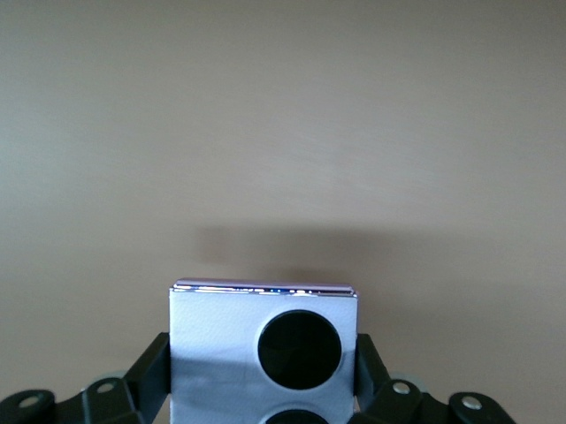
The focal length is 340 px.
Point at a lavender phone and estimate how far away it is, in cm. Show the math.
Position in the image: (263, 349)
Edges: (171, 351), (354, 351)
Apparent size = 354 - 171 = 183 px
Actual size ≈ 7.0 cm
Distance from the camera = focal length * actual size / apparent size = 340 * 7.0 / 183 = 13.0 cm
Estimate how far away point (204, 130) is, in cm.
26.7
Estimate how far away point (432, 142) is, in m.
0.244
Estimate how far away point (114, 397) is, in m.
0.105
